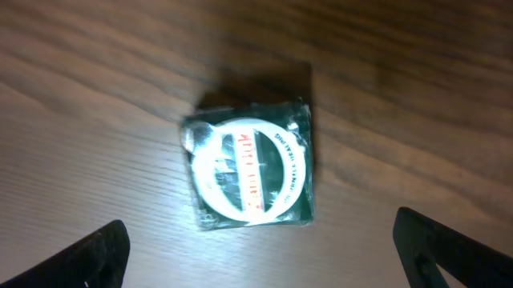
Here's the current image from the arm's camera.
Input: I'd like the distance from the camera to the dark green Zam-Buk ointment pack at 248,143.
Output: 12.5cm
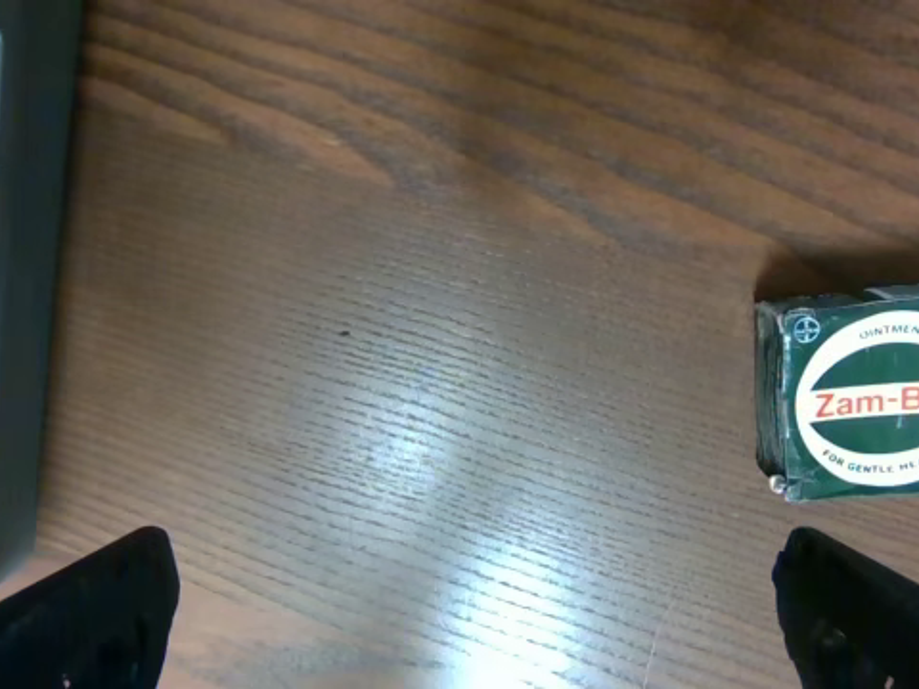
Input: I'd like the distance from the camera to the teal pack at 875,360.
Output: 18.3cm
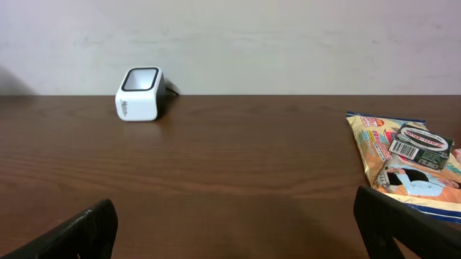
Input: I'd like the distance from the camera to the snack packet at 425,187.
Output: 27.7cm
